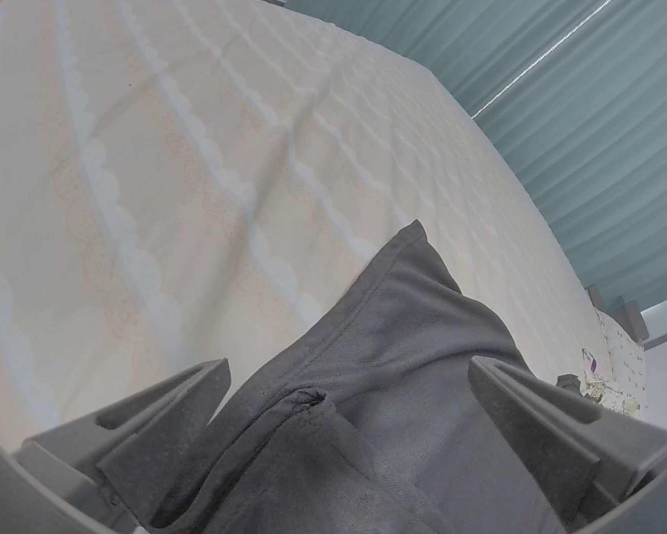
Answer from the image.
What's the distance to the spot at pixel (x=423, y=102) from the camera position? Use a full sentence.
The distance between the camera and the spot at pixel (x=423, y=102) comes out to 569 mm.
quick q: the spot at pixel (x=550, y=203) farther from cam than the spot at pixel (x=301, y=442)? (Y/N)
Y
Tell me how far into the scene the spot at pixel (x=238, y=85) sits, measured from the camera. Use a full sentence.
The spot at pixel (x=238, y=85) is at a depth of 216 mm.
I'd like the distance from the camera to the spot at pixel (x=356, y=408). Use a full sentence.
The depth of the spot at pixel (x=356, y=408) is 147 mm.
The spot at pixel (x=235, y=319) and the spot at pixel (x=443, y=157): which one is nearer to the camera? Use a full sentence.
Comparing the spot at pixel (x=235, y=319) with the spot at pixel (x=443, y=157), the nearer to the camera is the spot at pixel (x=235, y=319).
